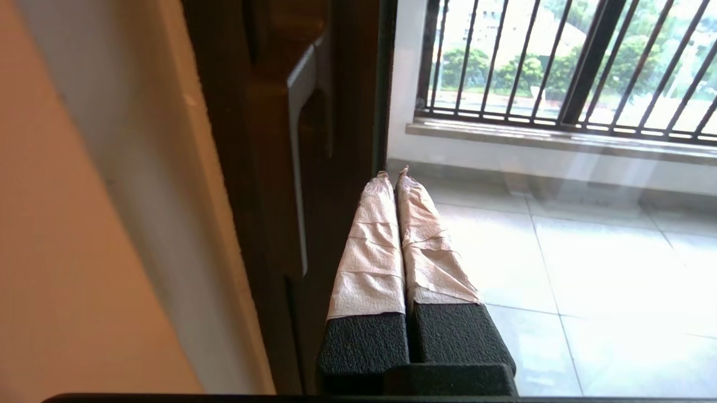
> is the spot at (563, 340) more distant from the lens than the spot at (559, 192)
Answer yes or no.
No.
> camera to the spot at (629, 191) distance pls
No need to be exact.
About 1.9 meters.
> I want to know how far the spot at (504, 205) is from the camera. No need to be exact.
About 1.9 meters.
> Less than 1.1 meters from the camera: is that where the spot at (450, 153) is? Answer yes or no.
No.
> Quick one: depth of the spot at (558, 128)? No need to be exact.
About 2.0 meters.
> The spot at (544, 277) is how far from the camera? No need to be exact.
About 1.5 meters.
